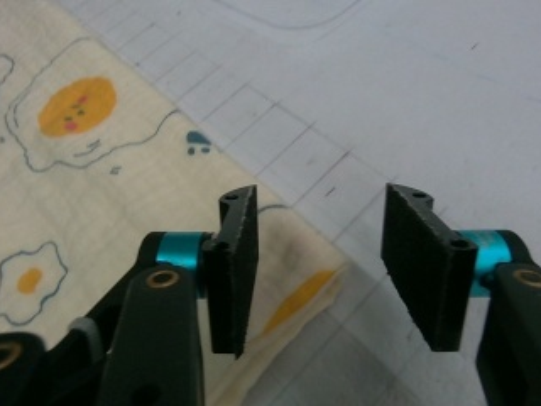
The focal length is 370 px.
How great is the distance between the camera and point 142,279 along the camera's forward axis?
67 millimetres

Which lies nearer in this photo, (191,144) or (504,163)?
(504,163)

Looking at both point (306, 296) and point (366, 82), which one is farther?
point (366, 82)

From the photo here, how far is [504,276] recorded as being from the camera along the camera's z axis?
6.3 cm

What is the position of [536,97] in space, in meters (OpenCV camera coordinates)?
(0.096, -0.038, 0.128)

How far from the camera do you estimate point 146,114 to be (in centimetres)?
16.0

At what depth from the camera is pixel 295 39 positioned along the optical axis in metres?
0.169

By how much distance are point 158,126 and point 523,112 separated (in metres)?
0.140

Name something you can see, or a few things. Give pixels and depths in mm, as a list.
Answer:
- cloth (53, 170): 161 mm

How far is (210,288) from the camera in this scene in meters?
0.070

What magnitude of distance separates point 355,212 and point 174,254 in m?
0.067

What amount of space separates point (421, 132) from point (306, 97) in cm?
4.8

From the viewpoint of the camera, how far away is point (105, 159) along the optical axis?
157 millimetres

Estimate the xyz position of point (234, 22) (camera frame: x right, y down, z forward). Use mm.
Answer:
(-18, -91, 185)

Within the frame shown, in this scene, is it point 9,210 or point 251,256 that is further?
point 9,210

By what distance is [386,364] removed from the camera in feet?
0.325

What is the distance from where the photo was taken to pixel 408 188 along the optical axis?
0.291 ft

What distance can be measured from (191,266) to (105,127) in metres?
0.116
